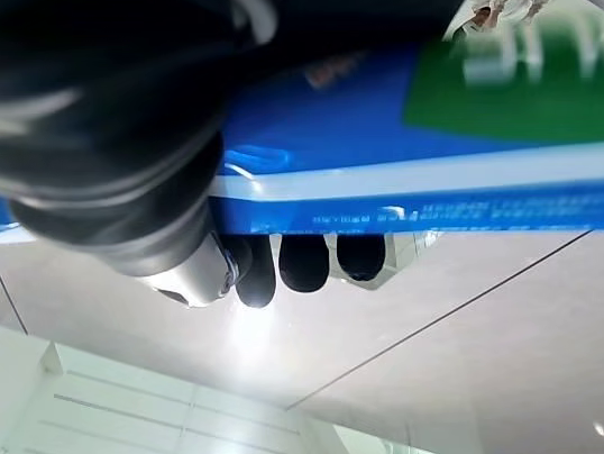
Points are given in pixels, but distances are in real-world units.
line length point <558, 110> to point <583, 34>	1.6 cm
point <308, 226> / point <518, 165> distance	4.9 cm
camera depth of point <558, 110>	7.4 cm
